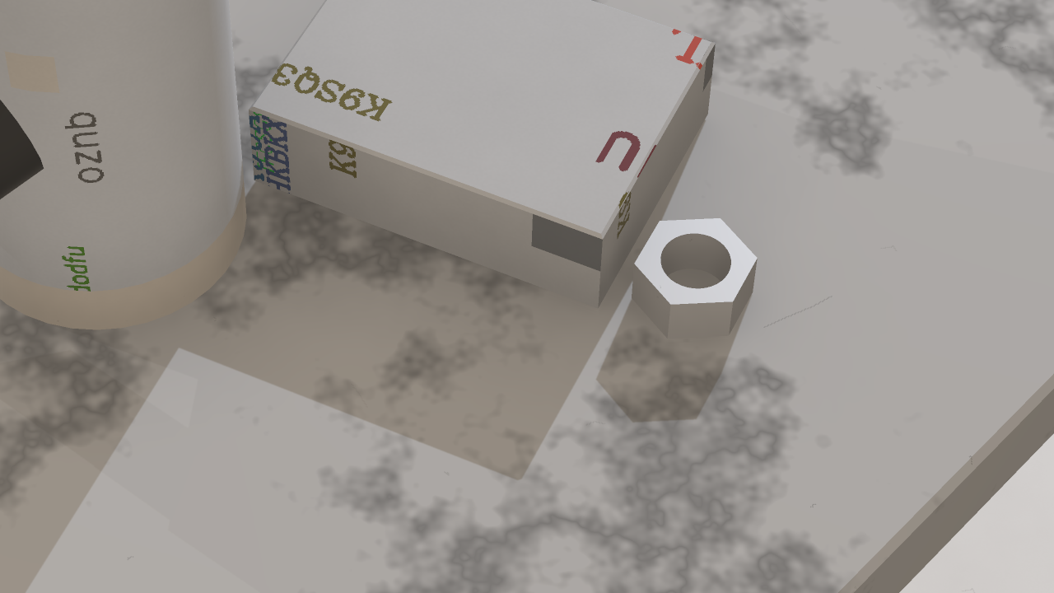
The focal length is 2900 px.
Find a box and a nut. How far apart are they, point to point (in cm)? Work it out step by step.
Box: pixel (488, 128), depth: about 69.8 cm
Nut: pixel (695, 253), depth: about 70.4 cm
Offset in the image plane: about 5.8 cm
Depth offset = 70.4 - 69.8 = 0.6 cm
Total distance = sqrt(offset in the image plane^2 + depth offset^2) = sqrt(5.8^2 + 0.6^2) = 5.8 cm
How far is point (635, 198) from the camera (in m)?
0.69
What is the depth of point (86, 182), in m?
0.65
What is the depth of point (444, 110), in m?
0.70
